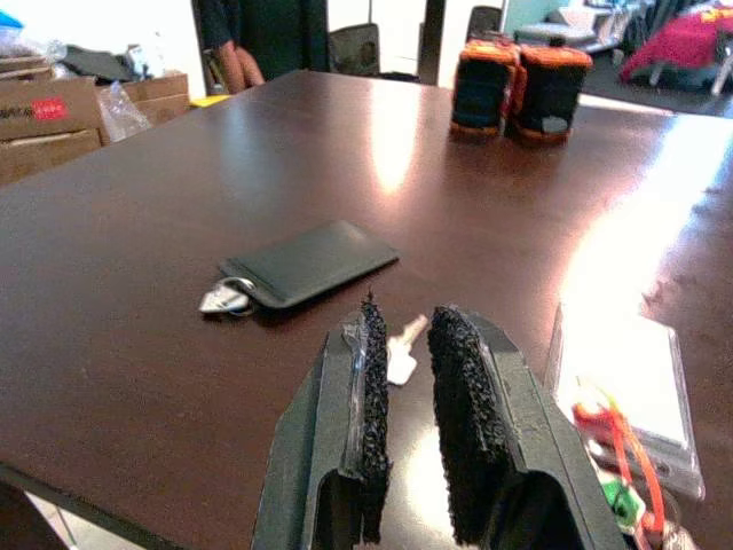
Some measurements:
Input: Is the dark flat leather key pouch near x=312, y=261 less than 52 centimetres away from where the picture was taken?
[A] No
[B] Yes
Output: [B]
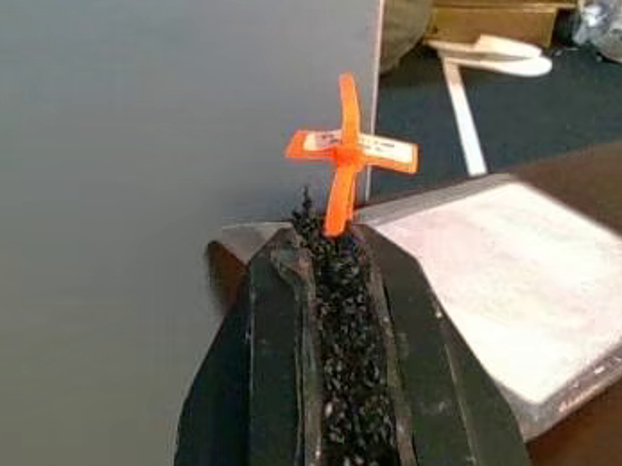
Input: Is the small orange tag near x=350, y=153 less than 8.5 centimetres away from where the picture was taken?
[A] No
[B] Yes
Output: [A]
